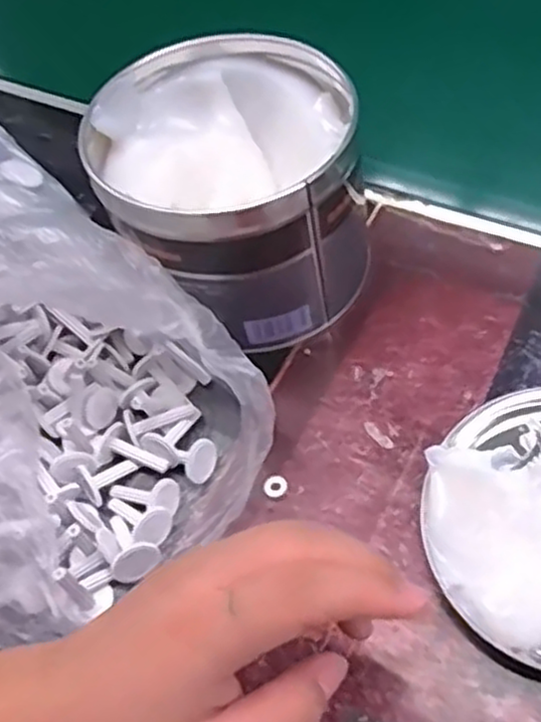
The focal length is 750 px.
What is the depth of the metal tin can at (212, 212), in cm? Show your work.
Endpoints: (247, 34), (248, 353)
Physical span ≈ 16.5 cm
Span in pixels = √((248 − 247)² + (353 − 34)²) = 319 px
Distance = focal length × physical span ÷ span in pixels = 750 × 16.5 ÷ 319 = 38.8 cm
